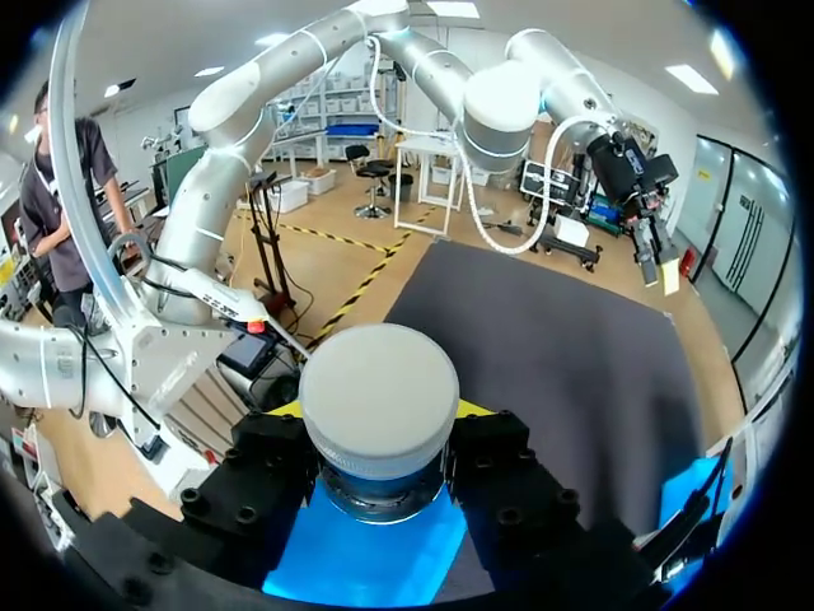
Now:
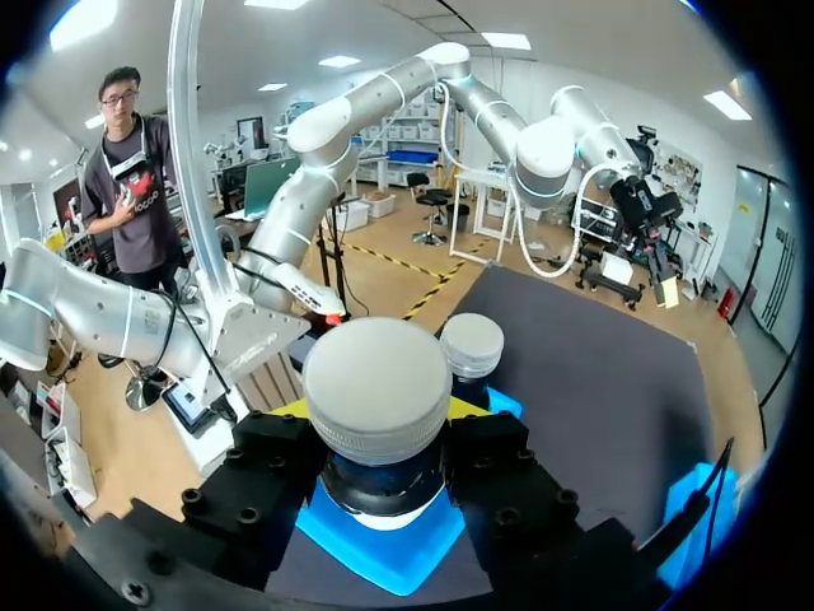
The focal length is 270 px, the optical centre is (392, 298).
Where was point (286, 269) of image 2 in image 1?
[193, 276]
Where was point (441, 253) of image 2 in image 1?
[386, 226]
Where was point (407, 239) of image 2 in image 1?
[350, 215]
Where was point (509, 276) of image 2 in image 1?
[459, 252]
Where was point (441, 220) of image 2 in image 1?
[384, 192]
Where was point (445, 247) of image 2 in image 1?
[390, 219]
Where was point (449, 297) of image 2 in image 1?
[398, 272]
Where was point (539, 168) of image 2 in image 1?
[495, 121]
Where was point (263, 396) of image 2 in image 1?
[203, 420]
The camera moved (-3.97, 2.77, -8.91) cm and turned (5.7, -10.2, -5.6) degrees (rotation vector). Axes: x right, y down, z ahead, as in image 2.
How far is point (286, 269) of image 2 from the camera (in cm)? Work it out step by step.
Same point in image 1: (193, 276)
Lens distortion: too large to triangulate
Estimated depth ≈ 46.0 cm
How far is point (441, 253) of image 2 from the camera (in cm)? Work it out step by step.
Same point in image 1: (386, 226)
Lens distortion: small
With the camera's turn undone = (386, 226) rotated by (-5.7, 10.2, 5.6) degrees = (440, 255)
Disparity in y = 255 - 253 = 2 px, too small to triangulate
Estimated depth ≈ 237.7 cm
